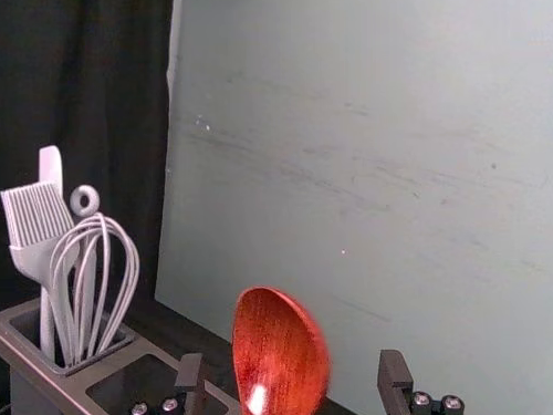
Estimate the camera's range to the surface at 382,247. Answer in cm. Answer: 72.7 centimeters
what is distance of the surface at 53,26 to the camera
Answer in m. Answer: 0.705 meters
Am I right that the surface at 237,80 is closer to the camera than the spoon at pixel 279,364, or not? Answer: No
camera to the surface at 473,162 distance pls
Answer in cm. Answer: 63.4 centimeters
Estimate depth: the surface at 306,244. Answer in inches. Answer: 31.3 inches
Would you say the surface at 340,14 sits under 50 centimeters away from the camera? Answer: No
